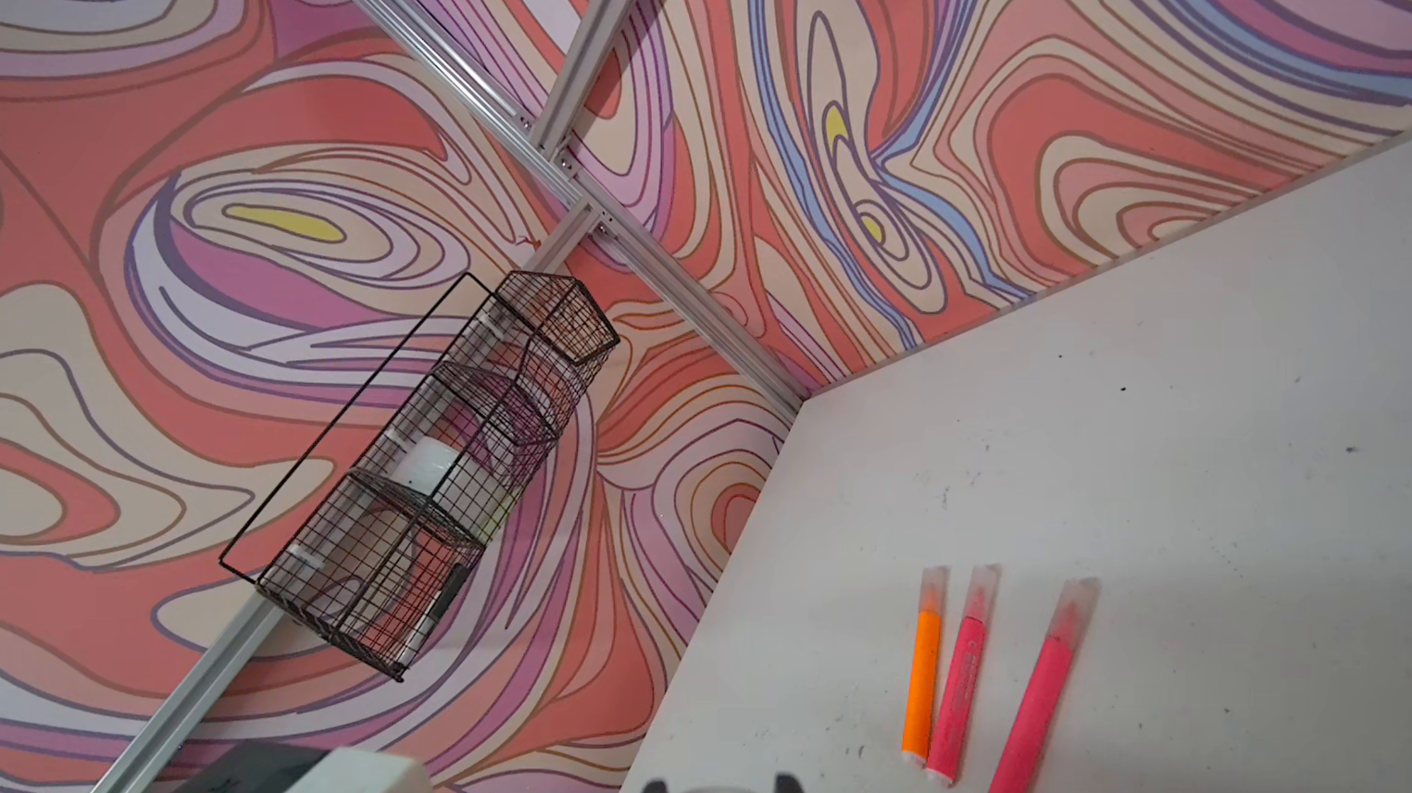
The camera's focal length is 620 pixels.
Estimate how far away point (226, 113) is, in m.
0.618
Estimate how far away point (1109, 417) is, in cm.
43.6
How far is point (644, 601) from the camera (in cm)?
76.2
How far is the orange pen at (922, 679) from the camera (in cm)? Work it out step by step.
True size ≈ 13.5 cm
Edges: (914, 763), (934, 567)
Size in the image = √((934 - 914)² + (763 - 567)²) = 197 px
Distance from the camera = focal length × true size / size in the image = 620 × 13.5 / 197 = 42.5 cm
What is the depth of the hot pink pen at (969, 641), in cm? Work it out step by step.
True size ≈ 13.8 cm
Edges: (940, 782), (986, 565)
Size in the image = √((986 - 940)² + (782 - 565)²) = 222 px
Distance from the camera = focal length × true size / size in the image = 620 × 13.8 / 222 = 38.5 cm
